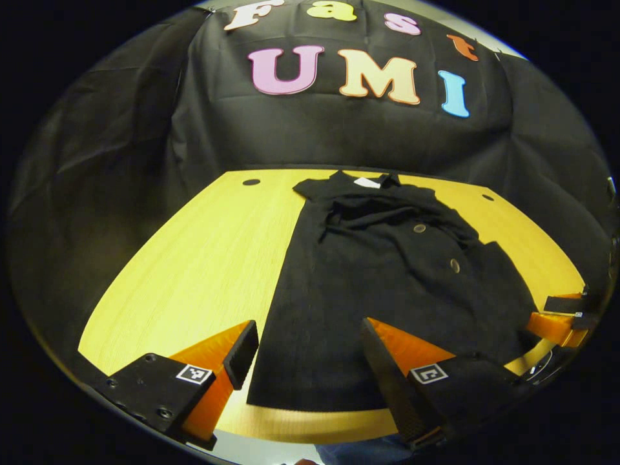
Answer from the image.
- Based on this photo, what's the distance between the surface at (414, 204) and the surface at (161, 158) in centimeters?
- A string stretched from the surface at (414, 204) to the surface at (161, 158) would measure 86.3 cm.
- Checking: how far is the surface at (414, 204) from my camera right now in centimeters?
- Looking through the camera, the surface at (414, 204) is about 29.2 cm away.
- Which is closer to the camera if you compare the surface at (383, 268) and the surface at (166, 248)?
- Depth-wise, of the surface at (383, 268) and the surface at (166, 248), the nearer is the surface at (383, 268).
